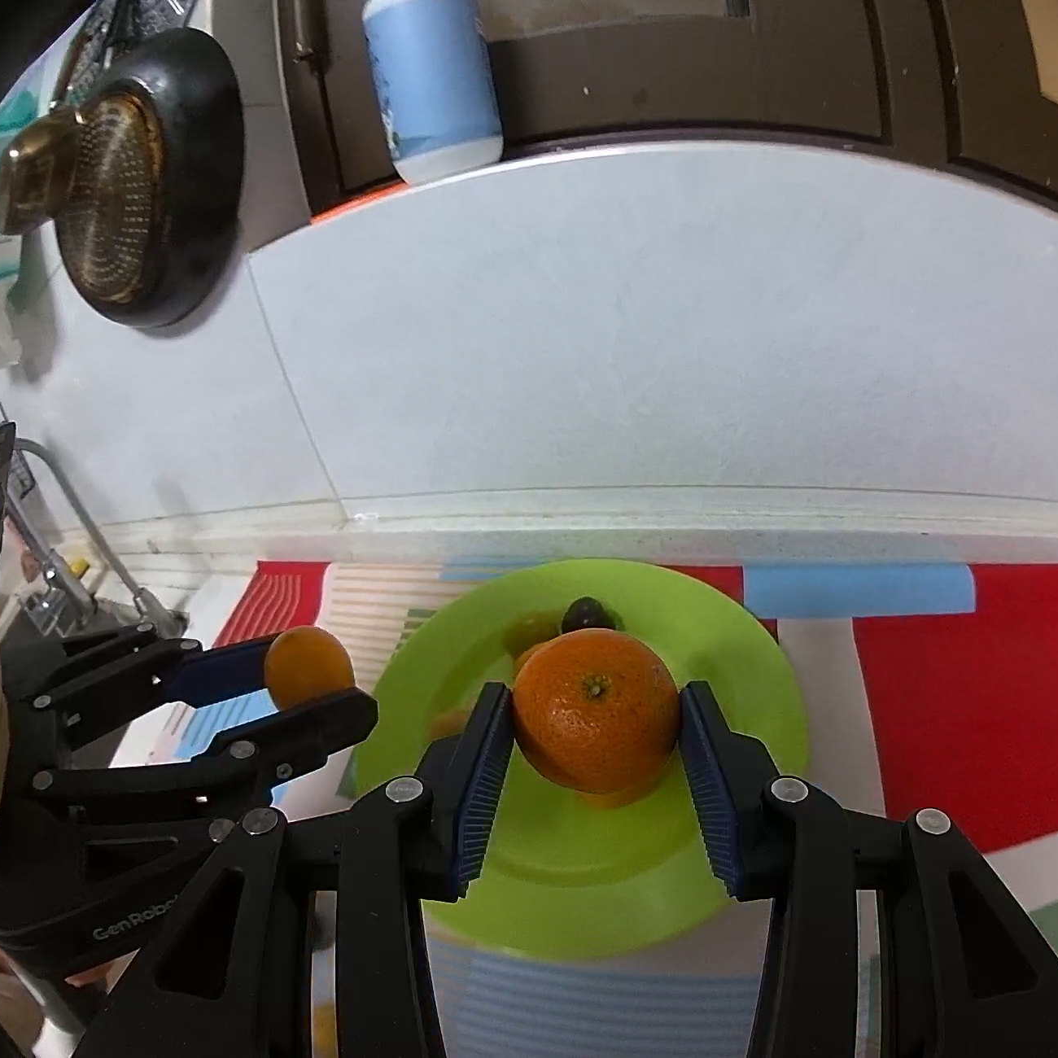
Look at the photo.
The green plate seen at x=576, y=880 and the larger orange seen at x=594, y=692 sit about 12.8 cm from each other.
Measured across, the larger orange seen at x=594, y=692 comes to 3.8 cm.
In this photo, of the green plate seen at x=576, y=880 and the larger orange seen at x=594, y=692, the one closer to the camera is the larger orange.
